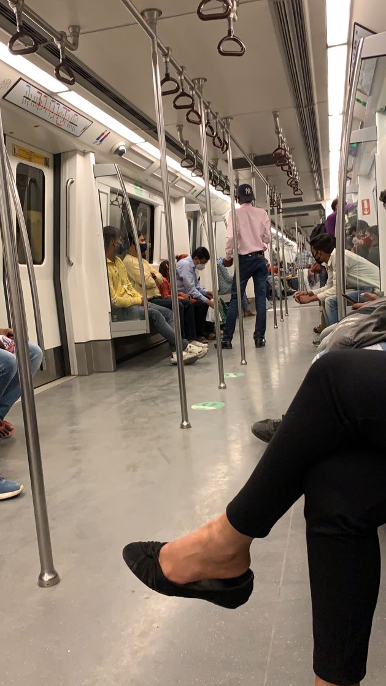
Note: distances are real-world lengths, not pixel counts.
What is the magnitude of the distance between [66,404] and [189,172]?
546cm

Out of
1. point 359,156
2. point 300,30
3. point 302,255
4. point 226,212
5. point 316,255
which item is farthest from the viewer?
point 302,255

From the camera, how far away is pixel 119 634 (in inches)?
52.5

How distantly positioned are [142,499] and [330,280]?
3.83 m

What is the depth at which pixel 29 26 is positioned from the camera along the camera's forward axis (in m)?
3.48

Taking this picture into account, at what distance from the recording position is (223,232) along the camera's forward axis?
11.5 m

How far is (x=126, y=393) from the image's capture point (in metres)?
4.41

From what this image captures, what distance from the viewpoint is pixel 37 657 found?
1.27 m

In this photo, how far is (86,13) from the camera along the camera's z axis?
3488 millimetres

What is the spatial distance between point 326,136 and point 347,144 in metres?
4.80

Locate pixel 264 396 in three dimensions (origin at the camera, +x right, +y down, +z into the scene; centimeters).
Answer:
(50, 37, 380)

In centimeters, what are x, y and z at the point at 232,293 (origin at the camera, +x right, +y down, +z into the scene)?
(47, -58, 636)

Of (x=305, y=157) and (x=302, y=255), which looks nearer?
(x=305, y=157)

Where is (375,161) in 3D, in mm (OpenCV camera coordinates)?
(997, -993, 2970)

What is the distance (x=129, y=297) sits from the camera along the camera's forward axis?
557 cm

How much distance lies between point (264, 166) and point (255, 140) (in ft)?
5.29

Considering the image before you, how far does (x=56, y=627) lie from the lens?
4.53ft

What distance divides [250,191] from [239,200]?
171 mm

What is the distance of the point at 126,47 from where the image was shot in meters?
3.98

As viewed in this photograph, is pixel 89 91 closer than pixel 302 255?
Yes

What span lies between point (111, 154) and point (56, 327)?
1.97 meters

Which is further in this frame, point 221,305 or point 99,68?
point 221,305

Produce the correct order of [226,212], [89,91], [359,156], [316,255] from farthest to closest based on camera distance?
[226,212], [316,255], [89,91], [359,156]
